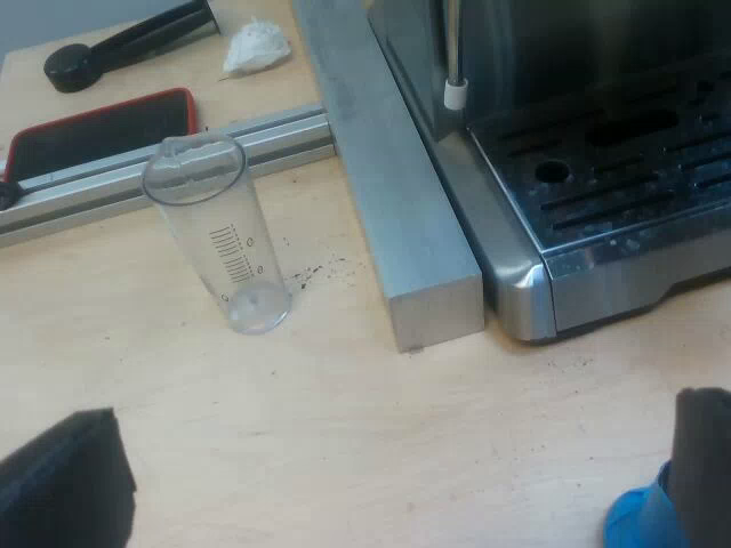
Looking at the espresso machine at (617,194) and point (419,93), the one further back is point (419,93).
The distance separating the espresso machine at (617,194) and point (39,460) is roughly 33 centimetres.
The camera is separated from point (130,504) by 12 centimetres.
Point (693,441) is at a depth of 11 centimetres.
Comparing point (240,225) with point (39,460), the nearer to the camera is point (39,460).
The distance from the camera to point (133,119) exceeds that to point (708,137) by 16 centimetres.
